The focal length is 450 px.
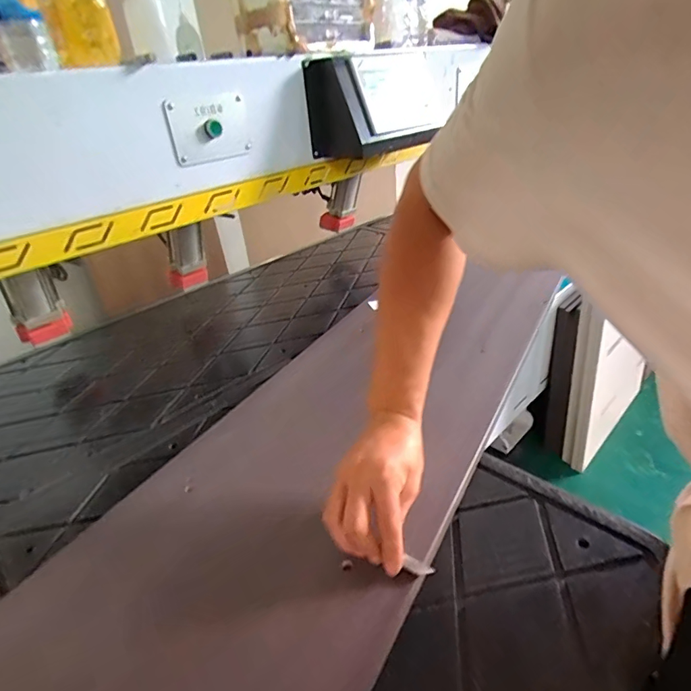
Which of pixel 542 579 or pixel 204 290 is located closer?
pixel 542 579

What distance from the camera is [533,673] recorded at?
34.5cm

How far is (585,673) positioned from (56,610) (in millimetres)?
457

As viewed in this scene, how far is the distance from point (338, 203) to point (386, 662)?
1040 mm

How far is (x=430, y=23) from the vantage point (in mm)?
1146

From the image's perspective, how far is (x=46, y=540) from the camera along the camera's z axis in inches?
20.32

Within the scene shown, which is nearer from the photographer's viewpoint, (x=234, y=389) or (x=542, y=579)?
(x=542, y=579)

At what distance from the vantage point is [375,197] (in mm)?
1767

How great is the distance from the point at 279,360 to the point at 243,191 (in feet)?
1.099

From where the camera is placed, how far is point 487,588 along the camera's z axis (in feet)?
1.333

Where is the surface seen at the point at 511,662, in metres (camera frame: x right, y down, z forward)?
(0.131, 0.251, 0.353)

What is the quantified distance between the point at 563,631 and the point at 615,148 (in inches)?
14.47

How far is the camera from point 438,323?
0.466m

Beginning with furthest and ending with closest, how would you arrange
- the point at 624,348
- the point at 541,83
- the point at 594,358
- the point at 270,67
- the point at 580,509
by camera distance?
the point at 624,348 > the point at 594,358 > the point at 270,67 > the point at 580,509 > the point at 541,83

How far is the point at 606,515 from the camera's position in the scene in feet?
1.489

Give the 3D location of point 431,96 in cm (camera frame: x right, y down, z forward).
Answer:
(21.9, -63.3, 113.6)

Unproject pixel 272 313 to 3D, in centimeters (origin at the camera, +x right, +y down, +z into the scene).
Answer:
(-15.9, -7.0, 97.8)

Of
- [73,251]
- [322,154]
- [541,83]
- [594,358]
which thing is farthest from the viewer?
[594,358]

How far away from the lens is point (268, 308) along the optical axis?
1.000 meters

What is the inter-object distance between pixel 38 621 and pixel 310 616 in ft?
0.828

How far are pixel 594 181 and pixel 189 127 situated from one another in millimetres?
703

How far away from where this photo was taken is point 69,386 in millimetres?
793

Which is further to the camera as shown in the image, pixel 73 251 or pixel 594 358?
pixel 594 358
